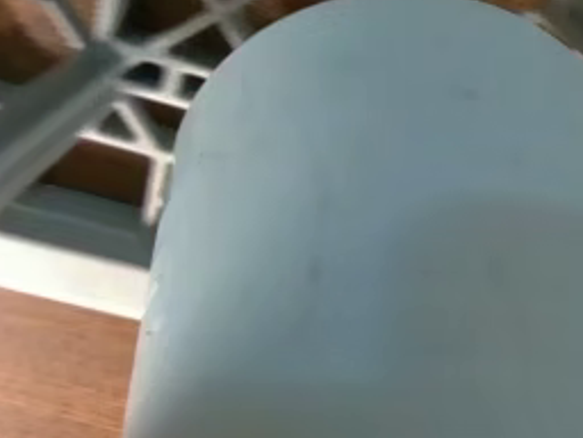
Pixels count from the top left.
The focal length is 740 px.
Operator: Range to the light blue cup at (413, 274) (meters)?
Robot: 0.065 m.
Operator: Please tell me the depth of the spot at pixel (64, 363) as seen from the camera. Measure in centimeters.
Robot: 26.4 cm.
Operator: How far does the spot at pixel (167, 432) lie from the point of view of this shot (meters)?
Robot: 0.069 m.
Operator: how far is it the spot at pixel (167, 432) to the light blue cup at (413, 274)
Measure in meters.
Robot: 0.026 m.
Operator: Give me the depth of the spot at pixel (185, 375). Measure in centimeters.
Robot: 7.0 cm.
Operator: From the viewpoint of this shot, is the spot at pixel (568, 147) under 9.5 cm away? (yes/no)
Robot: Yes.
